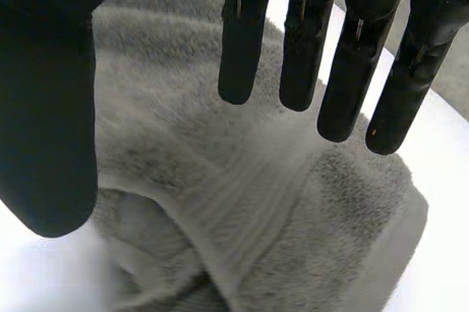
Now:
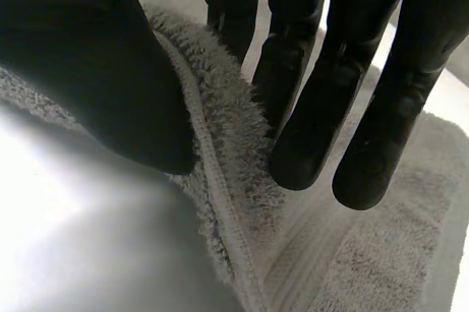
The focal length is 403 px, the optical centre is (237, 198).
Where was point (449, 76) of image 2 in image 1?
hidden
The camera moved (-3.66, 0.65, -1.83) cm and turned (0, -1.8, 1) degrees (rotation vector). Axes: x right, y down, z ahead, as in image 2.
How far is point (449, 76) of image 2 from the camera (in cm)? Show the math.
Match in image 1: hidden, so can't triangulate
Depth ≈ 57.7 cm
